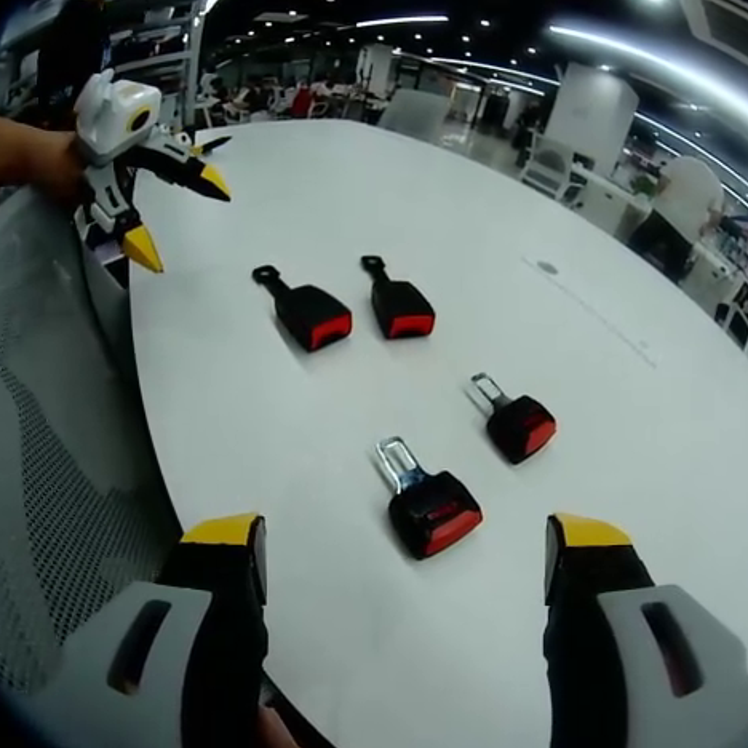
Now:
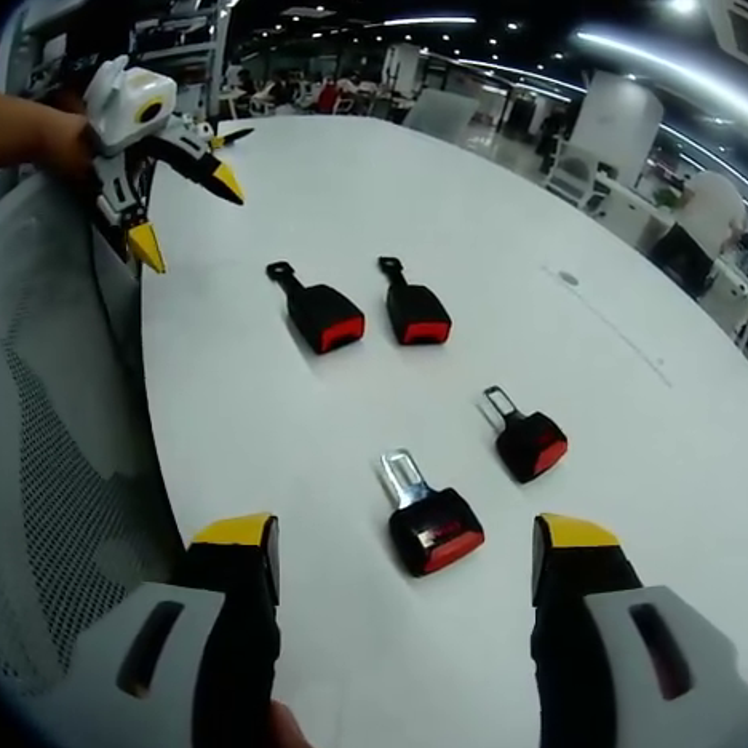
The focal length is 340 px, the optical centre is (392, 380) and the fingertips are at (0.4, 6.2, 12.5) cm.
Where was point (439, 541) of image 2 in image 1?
[438, 522]
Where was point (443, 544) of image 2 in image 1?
[442, 525]
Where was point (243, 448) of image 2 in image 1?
[239, 445]
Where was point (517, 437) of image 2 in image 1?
[506, 420]
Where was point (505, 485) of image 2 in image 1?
[498, 466]
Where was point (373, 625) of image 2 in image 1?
[378, 611]
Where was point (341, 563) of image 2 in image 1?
[343, 551]
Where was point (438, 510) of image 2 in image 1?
[435, 493]
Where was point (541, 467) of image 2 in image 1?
[531, 448]
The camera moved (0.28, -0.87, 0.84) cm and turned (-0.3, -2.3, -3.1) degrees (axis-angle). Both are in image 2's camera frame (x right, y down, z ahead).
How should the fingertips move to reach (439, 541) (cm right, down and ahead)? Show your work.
Match in image 1: (438, 522)
Lens distortion: too large to triangulate
Depth by eye ≈ 18.9 cm
Right of the camera ≈ 2.9 cm
Down from the camera ≈ 9.9 cm
Offset = (right, down, depth) − fingertips = (2.9, 9.9, 18.9) − (0.4, 6.2, 12.5) = (2.5, 3.7, 6.4) cm
If I closed now, would that point be between the fingertips? no
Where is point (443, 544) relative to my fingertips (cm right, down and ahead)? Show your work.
Match in image 1: (442, 525)
Lens distortion: too large to triangulate
Depth by eye ≈ 18.9 cm
Right of the camera ≈ 3.1 cm
Down from the camera ≈ 10.1 cm
Offset = (right, down, depth) − fingertips = (3.1, 10.1, 18.9) − (0.4, 6.2, 12.5) = (2.7, 3.9, 6.4) cm
If I closed now, would that point be between the fingertips? no
